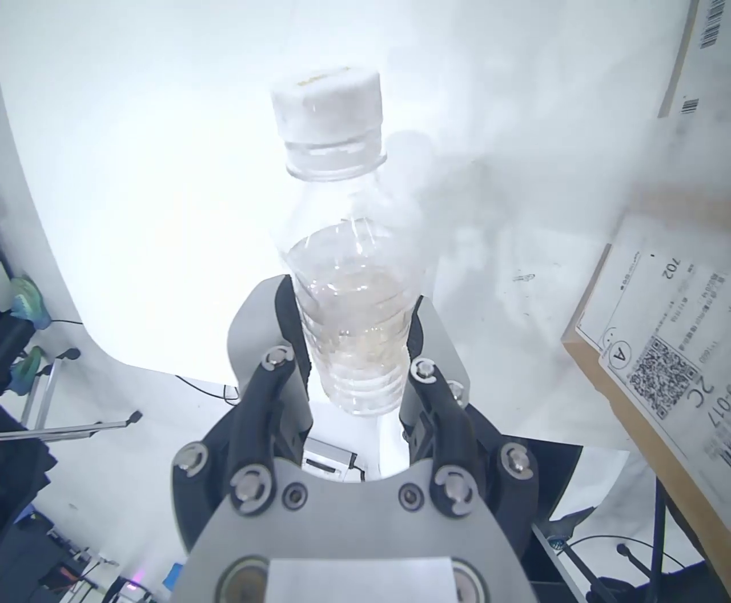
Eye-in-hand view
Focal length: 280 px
Need the farther of point [312, 109] and point [471, 229] from the camera.
=> point [471, 229]
Give me the depth of point [96, 391]. (in cm) Just the number.
=> 144.8
Estimate the camera's range to point [404, 119]. (in cm) Just the number.
=> 15.2
Of the two, point [266, 10] and point [136, 527], which is closest to the camera?
=> point [266, 10]
Compute the depth of point [177, 317] in camera coordinates. (in cm) Just the number.
=> 26.0
Calculate the distance from point [177, 317] to point [312, 109]. (in cm) Just the number.
=> 25.4
